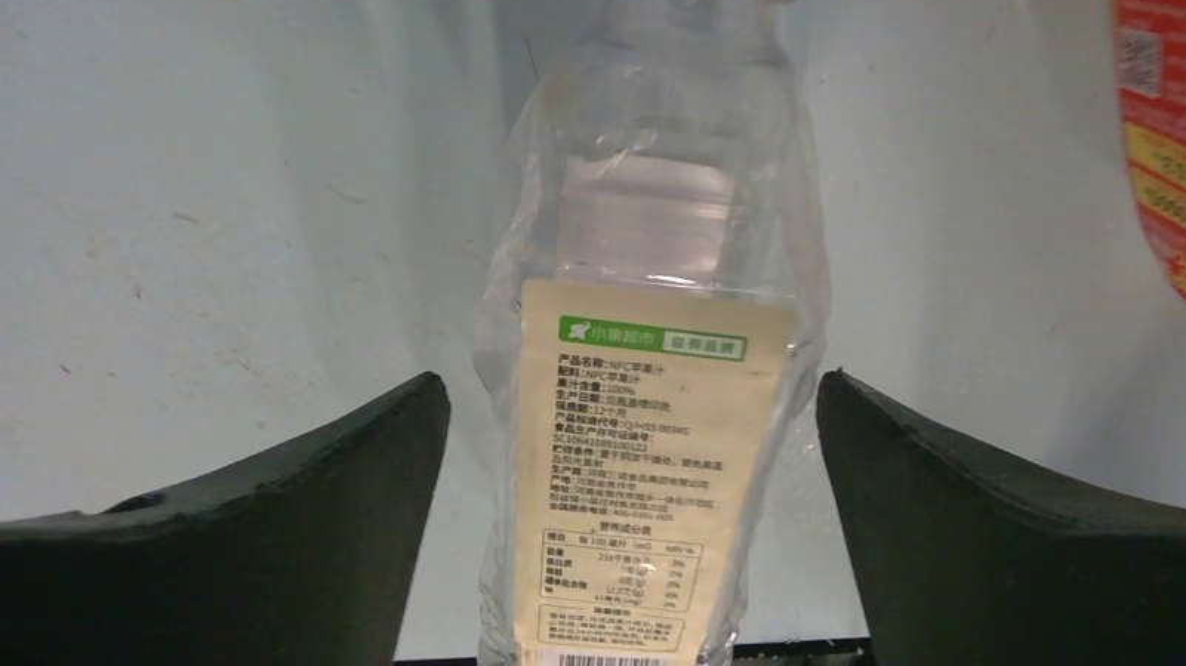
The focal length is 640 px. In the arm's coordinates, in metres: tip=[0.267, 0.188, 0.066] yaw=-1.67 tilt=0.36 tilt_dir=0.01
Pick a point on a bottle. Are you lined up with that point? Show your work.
Bottle: at (656, 307)
Where the gripper would land: (630, 388)
Error right in the picture ≈ 0.006 m
Error up in the picture ≈ 0.032 m
Picture right, in the arm's axes = (cos(yaw), sin(yaw)) = (cos(-1.67), sin(-1.67)) = (-0.099, -0.995)
Picture up, in the arm's axes = (-sin(yaw), cos(yaw)) = (0.995, -0.099)
Move = error right × picture right + error up × picture up = 0.006 × (-0.099, -0.995) + 0.032 × (0.995, -0.099) = (0.031, -0.009) m
New position = tip + move = (0.267, 0.188) + (0.031, -0.009) = (0.298, 0.179) m
Distance to move = √(0.031² + (-0.009)²) = 0.032 m
Lined up (within 0.02 m)? 0.032 ≥ 0.02, so no
